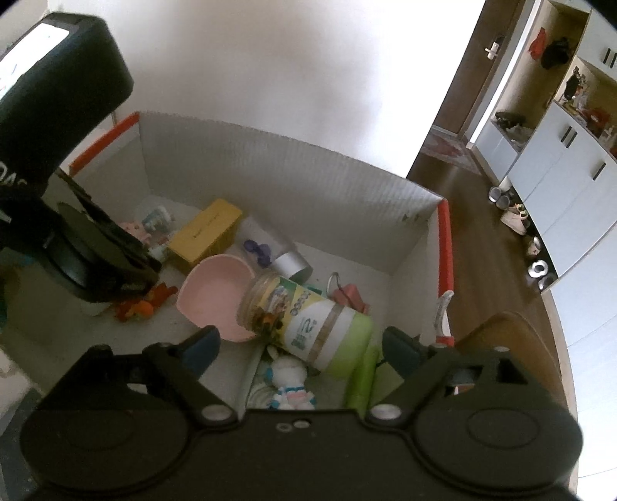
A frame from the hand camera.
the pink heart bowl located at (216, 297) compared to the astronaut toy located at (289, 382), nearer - the astronaut toy
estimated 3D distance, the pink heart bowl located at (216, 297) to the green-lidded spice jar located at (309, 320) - 86 mm
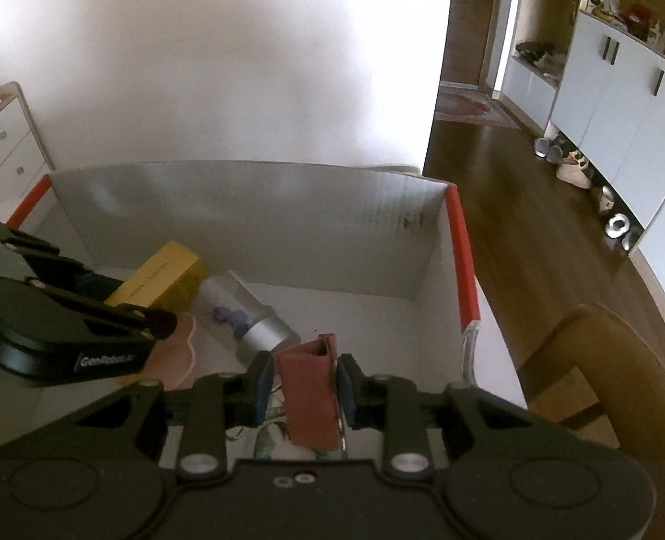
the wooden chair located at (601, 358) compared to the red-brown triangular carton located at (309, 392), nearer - the red-brown triangular carton
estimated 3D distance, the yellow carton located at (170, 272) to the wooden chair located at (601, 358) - 354 mm
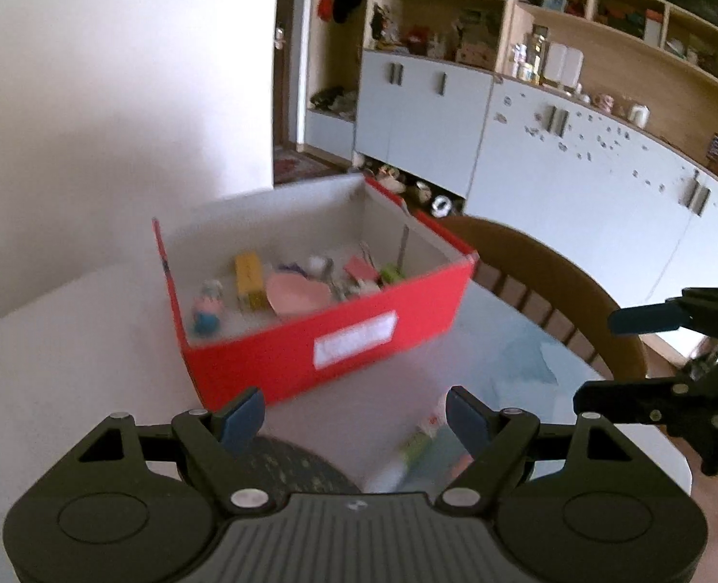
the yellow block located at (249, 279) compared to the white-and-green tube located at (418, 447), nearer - the white-and-green tube
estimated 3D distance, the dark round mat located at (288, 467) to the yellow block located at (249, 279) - 212 mm
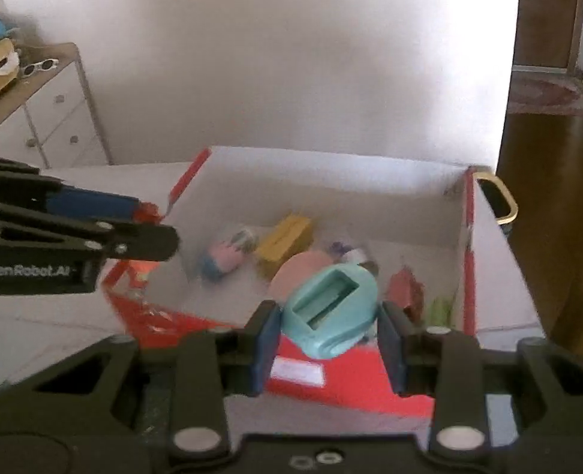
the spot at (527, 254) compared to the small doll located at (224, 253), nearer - the small doll located at (224, 253)
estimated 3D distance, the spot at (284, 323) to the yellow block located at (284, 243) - 308 mm
